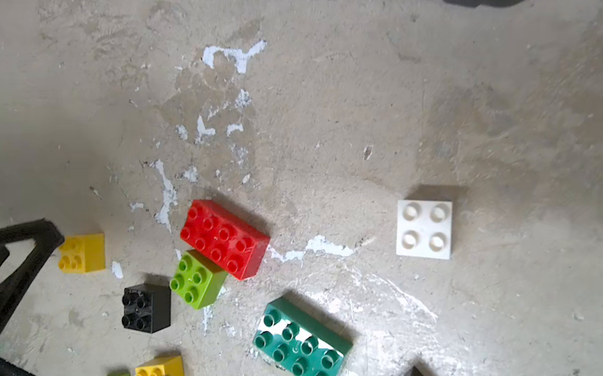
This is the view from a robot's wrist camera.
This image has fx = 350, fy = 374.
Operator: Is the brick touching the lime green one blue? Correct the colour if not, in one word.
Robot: Red
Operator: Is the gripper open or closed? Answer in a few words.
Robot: It looks open
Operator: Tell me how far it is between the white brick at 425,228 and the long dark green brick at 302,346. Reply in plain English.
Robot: Somewhere around 10.9 centimeters.
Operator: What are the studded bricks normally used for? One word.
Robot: Building
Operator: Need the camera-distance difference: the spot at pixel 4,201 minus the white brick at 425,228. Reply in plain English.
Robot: The spot at pixel 4,201 sits 21.7 centimeters further back.
